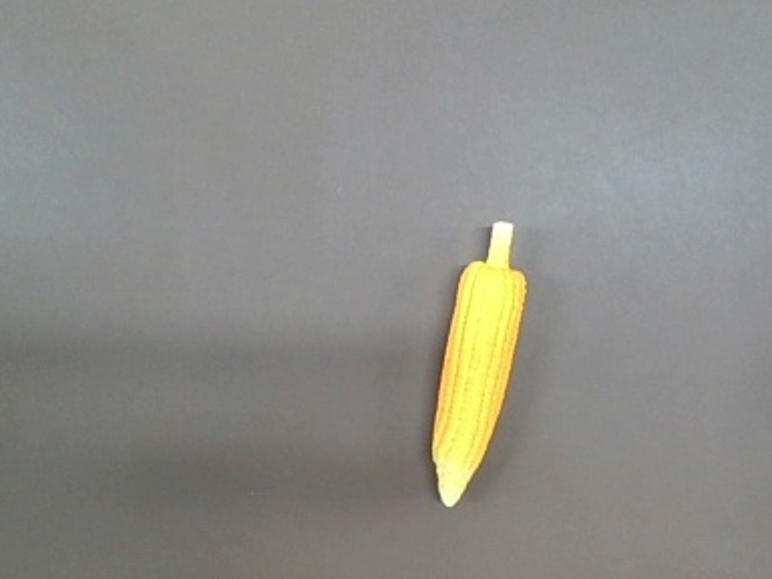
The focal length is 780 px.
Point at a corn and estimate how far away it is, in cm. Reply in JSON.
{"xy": [491, 288], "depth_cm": 53.6}
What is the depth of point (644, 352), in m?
0.581
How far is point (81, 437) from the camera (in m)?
0.593
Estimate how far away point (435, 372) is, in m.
0.585
